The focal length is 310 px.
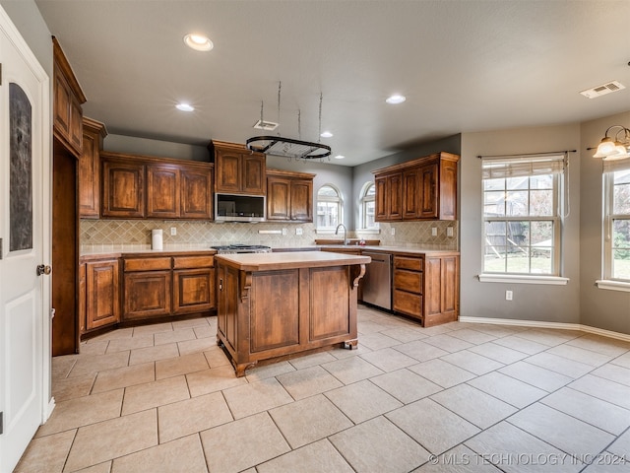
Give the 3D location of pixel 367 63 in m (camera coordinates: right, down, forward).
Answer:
(0.42, -1.39, 2.52)

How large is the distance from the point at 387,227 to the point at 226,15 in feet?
14.0

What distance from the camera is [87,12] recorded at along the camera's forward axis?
1.95 metres

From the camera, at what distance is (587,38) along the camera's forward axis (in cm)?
217

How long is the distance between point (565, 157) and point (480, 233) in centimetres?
130

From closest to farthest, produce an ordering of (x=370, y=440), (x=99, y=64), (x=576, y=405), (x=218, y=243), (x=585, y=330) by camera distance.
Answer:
(x=370, y=440)
(x=576, y=405)
(x=99, y=64)
(x=585, y=330)
(x=218, y=243)

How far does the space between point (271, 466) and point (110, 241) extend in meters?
3.87

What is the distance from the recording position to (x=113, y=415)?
2002 millimetres

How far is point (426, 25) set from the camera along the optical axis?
2.04m

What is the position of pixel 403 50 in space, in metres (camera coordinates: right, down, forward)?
(0.66, -1.39, 2.34)

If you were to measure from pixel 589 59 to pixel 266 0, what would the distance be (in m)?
2.48

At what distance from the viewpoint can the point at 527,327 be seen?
12.8 ft

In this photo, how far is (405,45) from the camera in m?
2.28

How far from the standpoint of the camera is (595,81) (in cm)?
276

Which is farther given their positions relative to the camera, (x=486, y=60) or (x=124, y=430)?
(x=486, y=60)

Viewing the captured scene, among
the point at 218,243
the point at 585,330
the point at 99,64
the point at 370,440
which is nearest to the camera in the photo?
the point at 370,440

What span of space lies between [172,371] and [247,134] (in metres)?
3.08

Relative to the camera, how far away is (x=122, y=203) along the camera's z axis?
13.4 feet

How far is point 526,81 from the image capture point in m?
2.78

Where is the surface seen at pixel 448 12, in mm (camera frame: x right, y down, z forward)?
(818, -1374, 1920)

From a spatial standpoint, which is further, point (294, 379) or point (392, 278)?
point (392, 278)

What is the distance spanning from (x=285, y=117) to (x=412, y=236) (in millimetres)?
2713

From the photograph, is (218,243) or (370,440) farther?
(218,243)
